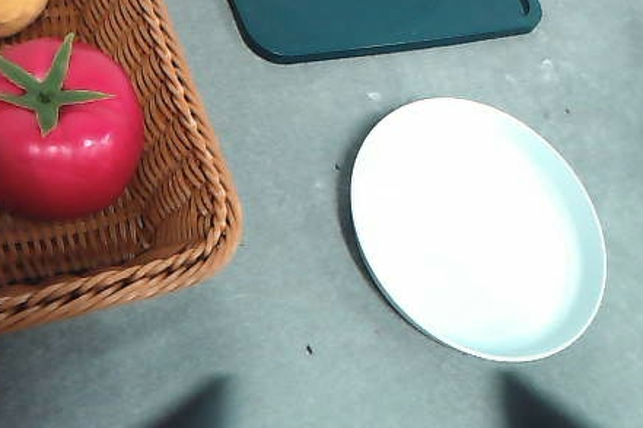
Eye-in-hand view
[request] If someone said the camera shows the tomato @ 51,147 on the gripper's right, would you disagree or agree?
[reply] disagree
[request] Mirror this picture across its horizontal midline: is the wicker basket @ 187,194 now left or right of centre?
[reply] left
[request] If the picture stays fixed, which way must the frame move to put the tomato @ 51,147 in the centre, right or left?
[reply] left
